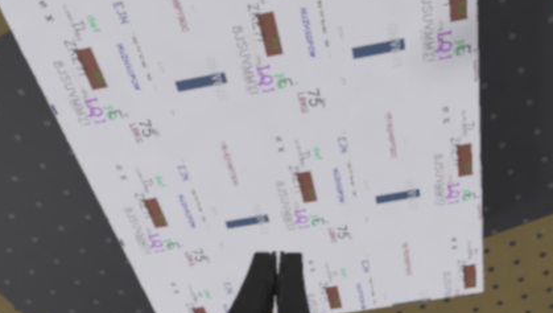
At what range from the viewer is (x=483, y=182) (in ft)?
0.802

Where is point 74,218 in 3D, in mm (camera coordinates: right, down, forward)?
(-110, 33, 271)

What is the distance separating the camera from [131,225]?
0.213 metres

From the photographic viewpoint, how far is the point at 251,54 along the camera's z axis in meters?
0.169

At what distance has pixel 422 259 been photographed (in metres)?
0.215

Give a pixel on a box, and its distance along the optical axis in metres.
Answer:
(273,90), 0.176 metres

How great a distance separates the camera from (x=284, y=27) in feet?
0.536

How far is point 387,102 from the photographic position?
0.175 m

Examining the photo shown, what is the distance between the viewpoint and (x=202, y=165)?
0.195 metres

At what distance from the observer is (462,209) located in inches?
7.83

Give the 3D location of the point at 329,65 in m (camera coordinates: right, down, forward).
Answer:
(0.020, -0.034, 0.169)
